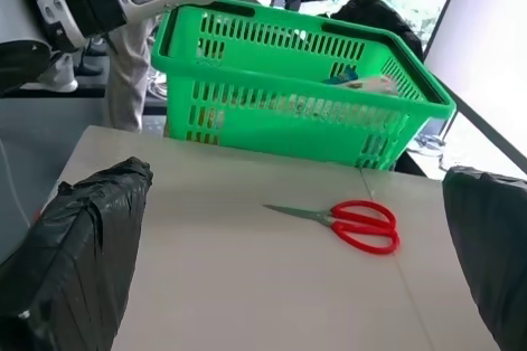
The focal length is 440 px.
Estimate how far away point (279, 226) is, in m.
0.475
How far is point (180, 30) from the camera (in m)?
0.741
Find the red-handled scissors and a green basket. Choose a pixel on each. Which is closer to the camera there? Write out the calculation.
Red-handled scissors: pixel (346, 223), depth ≈ 48.7 cm
Green basket: pixel (291, 112), depth ≈ 54.9 cm
Comparison: 48.7 < 54.9
Closer: red-handled scissors
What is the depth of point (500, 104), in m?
0.979
